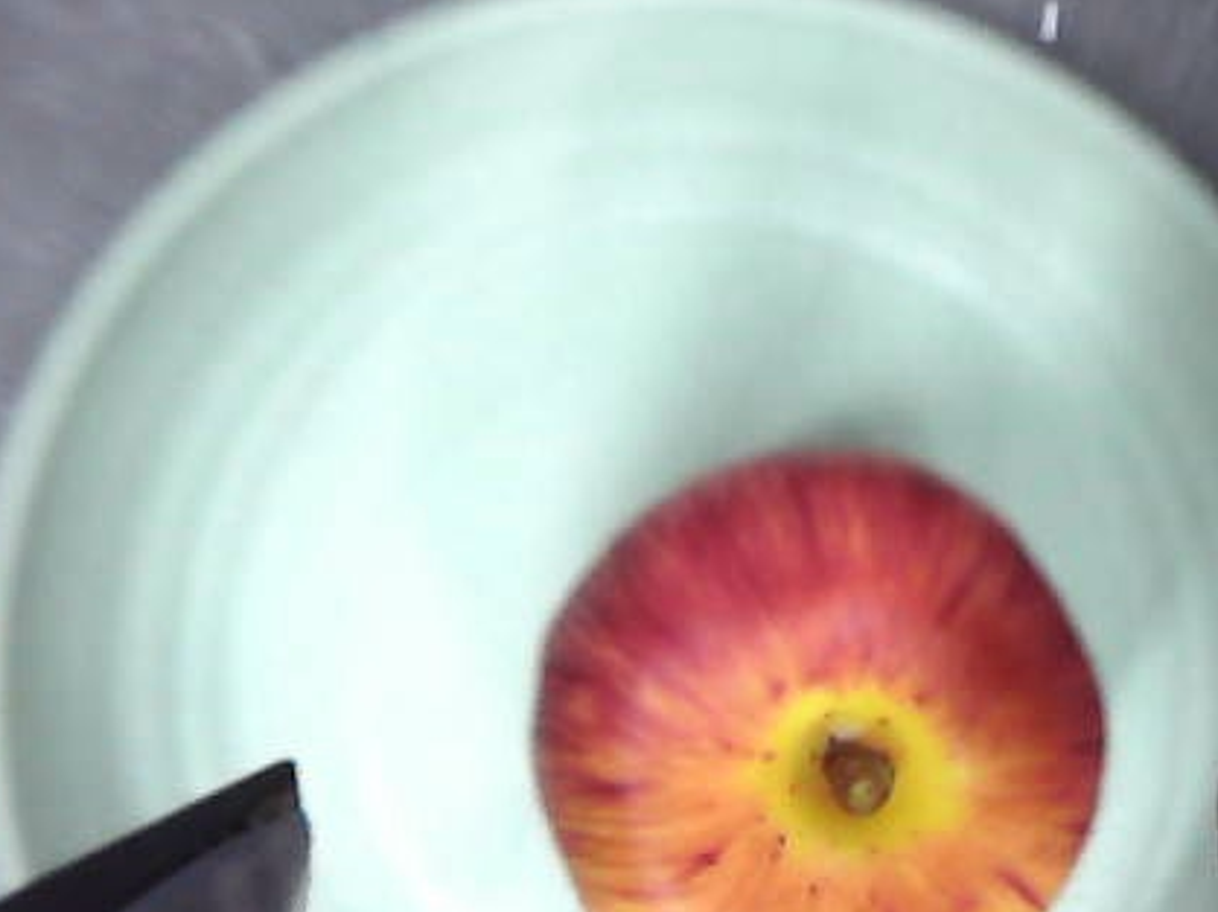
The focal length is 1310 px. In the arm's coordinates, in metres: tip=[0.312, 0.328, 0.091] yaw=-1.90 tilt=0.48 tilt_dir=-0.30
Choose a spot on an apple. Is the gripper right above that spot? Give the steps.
Apple: pixel (826, 741)
Going straight down, the gripper lands at: (777, 793)
Gap right in the picture ≈ 0.005 m
Gap up in the picture ≈ 0.006 m
Picture right, in the arm's axes = (cos(yaw), sin(yaw)) = (cos(-1.90), sin(-1.90)) = (-0.323, -0.946)
Picture up, in the arm's axes = (-sin(yaw), cos(yaw)) = (0.946, -0.323)
Move = gap right × picture right + gap up × picture up = 0.005 × (-0.323, -0.946) + 0.006 × (0.946, -0.323) = (0.004, -0.007) m
Goal = tip + move = (0.312, 0.328) + (0.004, -0.007) = (0.316, 0.321) m
Length of the move = √(0.004² + (-0.007)²) = 0.008 m
Lined up (within 0.02 m)? 0.008 < 0.02, so yes
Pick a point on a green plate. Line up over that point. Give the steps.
Green plate: pixel (406, 377)
Going straight down, the gripper lands at: (777, 793)
Gap right in the picture ≈ -0.061 m
Gap up in the picture ≈ 0.060 m
Picture right, in the arm's axes = (cos(yaw), sin(yaw)) = (cos(-1.90), sin(-1.90)) = (-0.323, -0.946)
Picture up, in the arm's axes = (-sin(yaw), cos(yaw)) = (0.946, -0.323)
Move = gap right × picture right + gap up × picture up = -0.061 × (-0.323, -0.946) + 0.060 × (0.946, -0.323) = (0.076, 0.038) m
Goal = tip + move = (0.312, 0.328) + (0.076, 0.038) = (0.388, 0.366) m
Length of the move = √(0.076² + 0.038²) = 0.085 m
Lined up already (within 0.02 m)? 0.085 ≥ 0.02, so no
